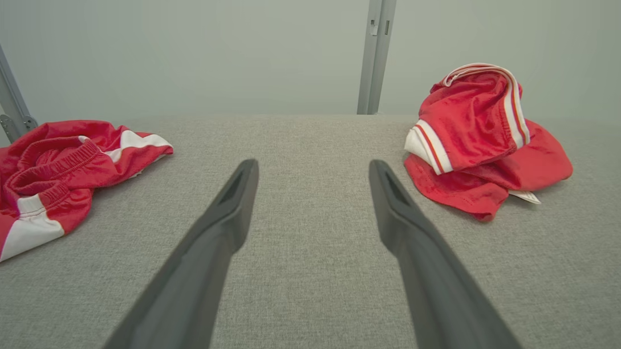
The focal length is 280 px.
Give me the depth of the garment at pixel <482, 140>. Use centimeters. Close to 29.4cm.
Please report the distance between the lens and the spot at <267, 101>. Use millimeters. 793mm from the camera.
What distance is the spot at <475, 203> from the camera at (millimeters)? Its depth is about 281mm.
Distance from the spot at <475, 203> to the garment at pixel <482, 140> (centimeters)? Straight line: 6.9cm.
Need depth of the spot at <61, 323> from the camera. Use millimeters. Around 193mm.
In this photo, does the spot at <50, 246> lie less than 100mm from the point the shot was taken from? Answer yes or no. no
